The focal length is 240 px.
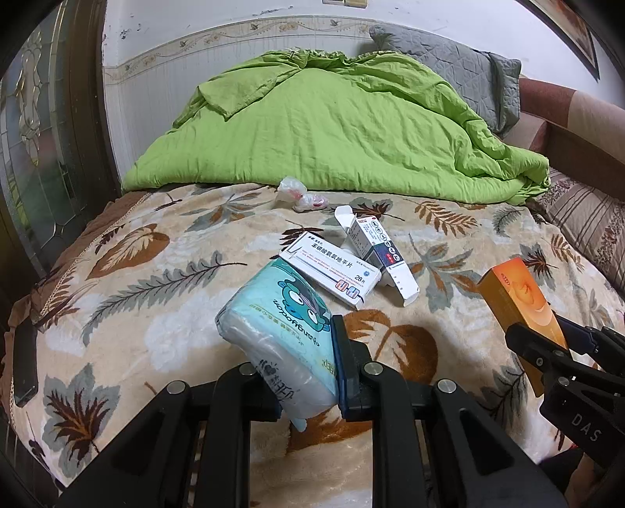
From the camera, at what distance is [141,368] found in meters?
0.170

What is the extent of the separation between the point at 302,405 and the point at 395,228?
34.9cm

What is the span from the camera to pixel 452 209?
456mm

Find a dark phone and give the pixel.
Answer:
[24,364]

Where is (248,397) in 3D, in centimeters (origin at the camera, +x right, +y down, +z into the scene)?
(-2.1, 4.6, 6.9)

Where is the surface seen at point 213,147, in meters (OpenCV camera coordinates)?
(-0.232, -0.266, 0.489)

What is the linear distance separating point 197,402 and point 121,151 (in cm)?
121.2

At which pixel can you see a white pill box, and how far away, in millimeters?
[332, 270], 267 millimeters

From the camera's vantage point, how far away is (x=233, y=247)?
316 millimetres

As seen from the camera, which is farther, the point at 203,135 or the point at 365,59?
the point at 365,59

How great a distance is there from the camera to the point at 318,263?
0.275 m

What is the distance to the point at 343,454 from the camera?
0.423 ft

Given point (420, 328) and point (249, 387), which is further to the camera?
point (420, 328)

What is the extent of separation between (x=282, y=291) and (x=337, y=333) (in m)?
0.031

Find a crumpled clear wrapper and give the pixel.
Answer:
(297, 194)

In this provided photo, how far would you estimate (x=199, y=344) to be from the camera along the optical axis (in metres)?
0.202

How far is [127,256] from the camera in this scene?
30.3 centimetres

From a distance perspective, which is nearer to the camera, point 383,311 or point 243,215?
point 383,311

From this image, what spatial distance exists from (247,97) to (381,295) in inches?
22.19

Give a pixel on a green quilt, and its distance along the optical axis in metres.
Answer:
[332, 129], 0.528 metres

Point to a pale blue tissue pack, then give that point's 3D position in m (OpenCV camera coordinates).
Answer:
(281, 324), at (-0.010, 0.022, 0.081)

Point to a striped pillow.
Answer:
(586, 223)

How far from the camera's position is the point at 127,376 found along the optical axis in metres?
0.159
